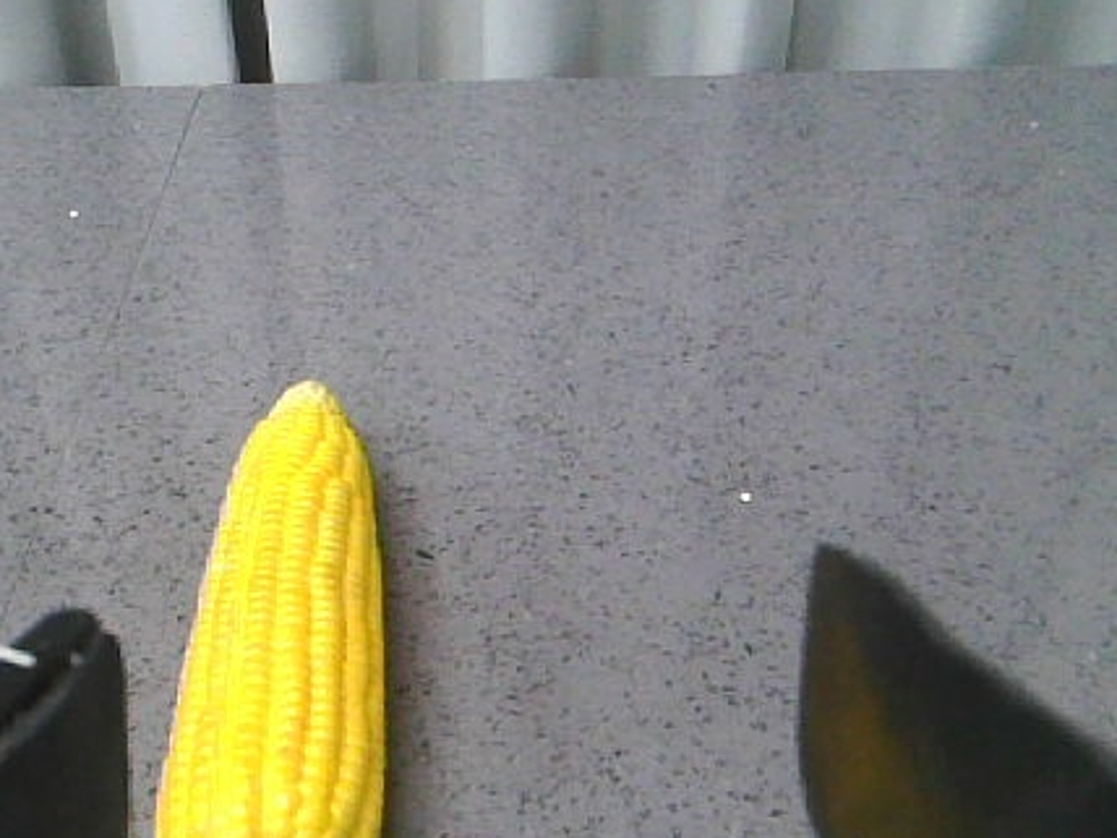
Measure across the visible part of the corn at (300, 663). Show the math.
Real size ≈ 5.0 cm
Opposite edges: (188, 643), (388, 679)
Size in the image = √((388 − 188)² + (679 − 643)²) = 203 px
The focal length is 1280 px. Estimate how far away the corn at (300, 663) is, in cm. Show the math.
Distance = focal length × real size / size in the image = 1280 × 5.0 / 203 = 31.5 cm
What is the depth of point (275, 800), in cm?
27.6
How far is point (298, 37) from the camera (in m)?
0.694
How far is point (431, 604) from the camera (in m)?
0.379
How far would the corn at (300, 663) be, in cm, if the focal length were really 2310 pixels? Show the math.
Distance = focal length × real size / size in the image = 2310 × 5.0 / 203 = 56.9 cm
